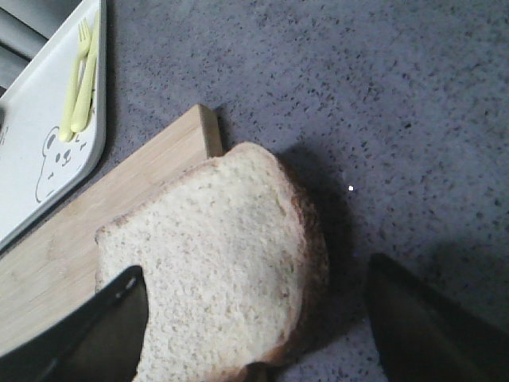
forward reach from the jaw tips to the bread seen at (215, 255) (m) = 0.054
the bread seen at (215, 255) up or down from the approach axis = down
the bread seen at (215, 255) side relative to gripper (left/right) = left
